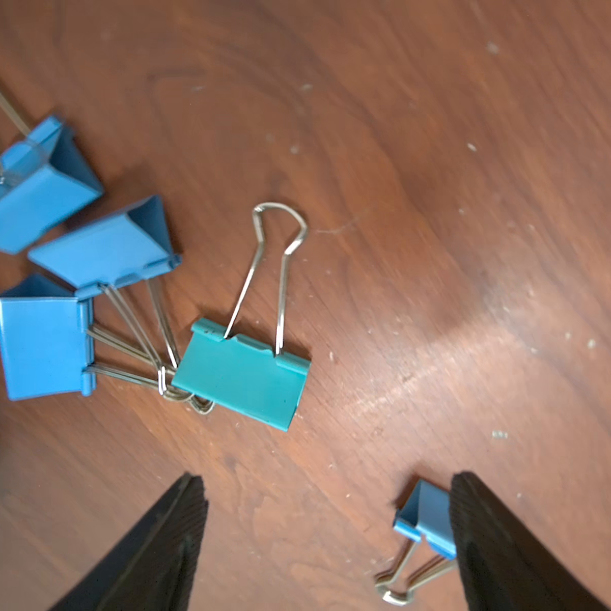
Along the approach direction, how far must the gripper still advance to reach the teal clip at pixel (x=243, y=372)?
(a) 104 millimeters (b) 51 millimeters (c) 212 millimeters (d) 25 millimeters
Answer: (b)
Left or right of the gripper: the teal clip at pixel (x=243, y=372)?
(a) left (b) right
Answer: (a)
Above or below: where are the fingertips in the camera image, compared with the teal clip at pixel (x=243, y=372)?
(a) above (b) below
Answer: (b)
